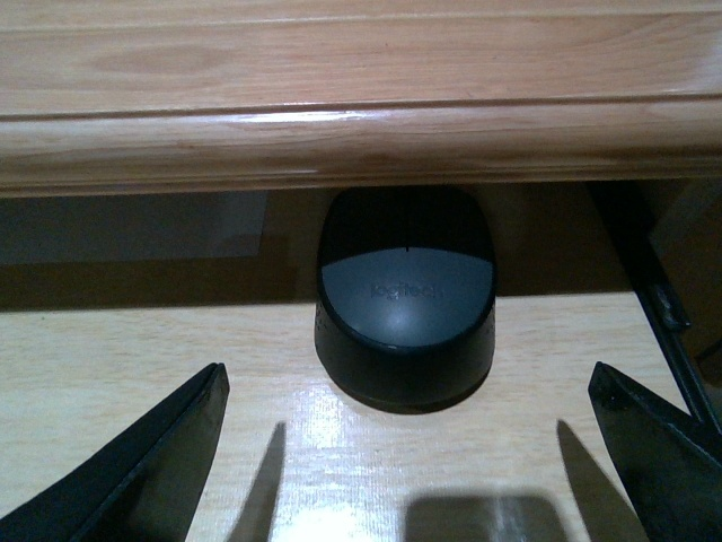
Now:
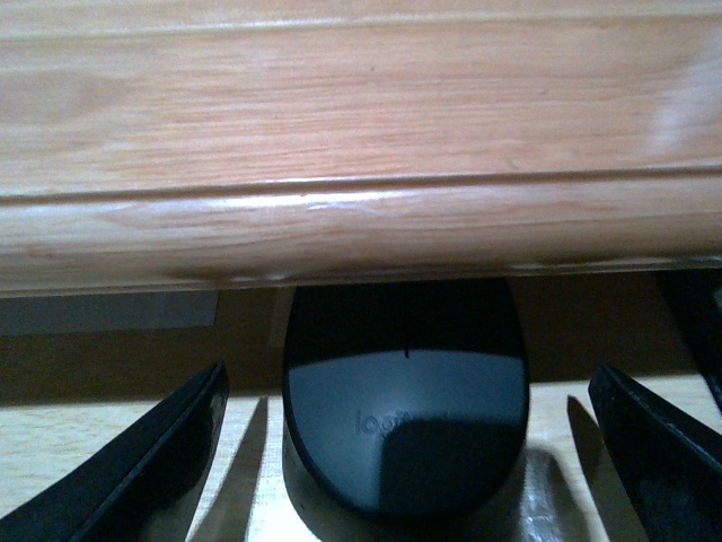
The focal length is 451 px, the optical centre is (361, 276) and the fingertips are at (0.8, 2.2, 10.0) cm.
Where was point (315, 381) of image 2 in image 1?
[341, 269]
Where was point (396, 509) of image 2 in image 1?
[399, 343]
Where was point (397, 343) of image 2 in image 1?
[401, 242]
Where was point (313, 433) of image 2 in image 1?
[340, 300]
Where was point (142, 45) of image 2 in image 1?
[236, 31]
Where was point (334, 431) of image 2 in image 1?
[355, 296]
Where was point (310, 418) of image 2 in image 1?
[338, 291]
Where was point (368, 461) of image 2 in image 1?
[379, 313]
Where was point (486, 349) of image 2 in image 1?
[465, 251]
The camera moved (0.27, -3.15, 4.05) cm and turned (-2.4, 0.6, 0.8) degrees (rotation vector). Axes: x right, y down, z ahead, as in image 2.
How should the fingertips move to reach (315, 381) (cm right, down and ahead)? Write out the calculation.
In image 1: (341, 269)
Lens distortion: small
Corrected for the turn = (341, 269) rotated by (2.4, -0.6, -0.8) degrees = (336, 250)
Shift in y = 250 - 381 = -131 px
Pixels from centre = 250 - 276 = -26 px
Depth = (focal length × move down - pixels from centre × move ahead) / shift = (451 × (-3.15) - (-26) × 4.05) / (-131) = (-1420.65 - (-105.3)) / (-131) = -1315.35 / (-131) = 10.0 cm
Right of the camera = (x - centre x) × depth / focal length = (315 - 361) × 10.0 / 451 = -1.0 cm
Down from the camera = (y - centre y) × depth / focal length = (381 - 276) × 10.0 / 451 = 2.3 cm
Offset = (right, down, depth) - fingertips = (-1.0, 2.3, 10.0) - (0.8, 2.2, 10.0) = (-1.8, 0.1, 0.0) cm
Between the fingers? yes
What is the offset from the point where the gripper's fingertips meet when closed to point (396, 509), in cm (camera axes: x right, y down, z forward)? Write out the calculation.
In image 1: (399, 343)
Lens distortion: small
Corrected for the turn = (399, 343) rotated by (2.4, -0.6, -0.8) degrees = (395, 323)
Shift in y = 323 - 509 = -186 px
Pixels from centre = 323 - 276 = 47 px
Depth = (focal length × move down - pixels from centre × move ahead) / shift = (451 × (-3.15) - 47 × 4.05) / (-186) = (-1420.65 - 190.35) / (-186) = -1611 / (-186) = 8.7 cm
Right of the camera = (x - centre x) × depth / focal length = (396 - 361) × 8.7 / 451 = 0.7 cm
Down from the camera = (y - centre y) × depth / focal length = (509 - 276) × 8.7 / 451 = 4.5 cm
Offset = (right, down, depth) - fingertips = (0.7, 4.5, 8.7) - (0.8, 2.2, 10.0) = (-0.1, 2.3, -1.3) cm
Between the fingers? maybe
